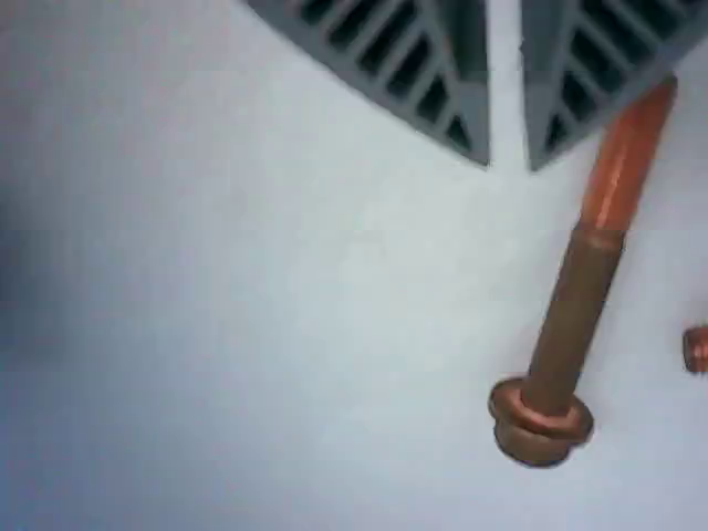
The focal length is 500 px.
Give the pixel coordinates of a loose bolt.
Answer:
(570, 321)

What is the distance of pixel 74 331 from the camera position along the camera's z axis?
191 mm

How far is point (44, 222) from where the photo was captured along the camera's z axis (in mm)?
206

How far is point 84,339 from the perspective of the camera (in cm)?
19.0

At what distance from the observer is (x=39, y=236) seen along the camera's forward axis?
0.668 ft

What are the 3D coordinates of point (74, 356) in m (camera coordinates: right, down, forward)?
(-0.099, 0.036, 0.188)

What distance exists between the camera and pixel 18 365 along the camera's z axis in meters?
0.186

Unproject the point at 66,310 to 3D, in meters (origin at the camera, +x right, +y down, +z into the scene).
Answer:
(-0.105, 0.020, 0.194)

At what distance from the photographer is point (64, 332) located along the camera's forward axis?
19.1cm

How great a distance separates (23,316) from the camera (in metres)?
0.192

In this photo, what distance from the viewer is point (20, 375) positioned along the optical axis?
18.5cm
